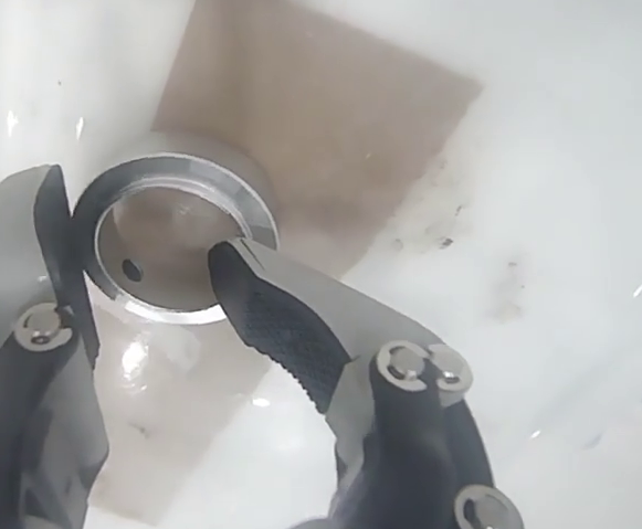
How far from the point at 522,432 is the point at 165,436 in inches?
4.58

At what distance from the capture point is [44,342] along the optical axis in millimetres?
83

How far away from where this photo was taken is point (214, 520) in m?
0.22

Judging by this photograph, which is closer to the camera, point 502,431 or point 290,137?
point 290,137

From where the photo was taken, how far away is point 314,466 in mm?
198

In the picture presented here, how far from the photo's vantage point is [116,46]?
10.5 centimetres

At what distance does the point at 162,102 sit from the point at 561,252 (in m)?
0.10

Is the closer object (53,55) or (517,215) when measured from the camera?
(53,55)

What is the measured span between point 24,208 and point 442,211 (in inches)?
3.82

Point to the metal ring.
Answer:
(178, 177)

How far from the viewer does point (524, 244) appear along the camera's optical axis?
14.4 centimetres

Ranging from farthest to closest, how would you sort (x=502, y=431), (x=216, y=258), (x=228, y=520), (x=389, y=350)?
(x=228, y=520) > (x=502, y=431) > (x=216, y=258) > (x=389, y=350)

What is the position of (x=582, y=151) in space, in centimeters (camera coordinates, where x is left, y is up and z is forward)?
(-5.6, 2.5, 13.0)

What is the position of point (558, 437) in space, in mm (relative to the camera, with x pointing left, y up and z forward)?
(-72, -53, 189)

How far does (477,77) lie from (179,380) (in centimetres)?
12.1

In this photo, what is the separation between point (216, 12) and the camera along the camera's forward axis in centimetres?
10.3

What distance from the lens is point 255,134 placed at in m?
0.12

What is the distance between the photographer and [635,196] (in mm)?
138
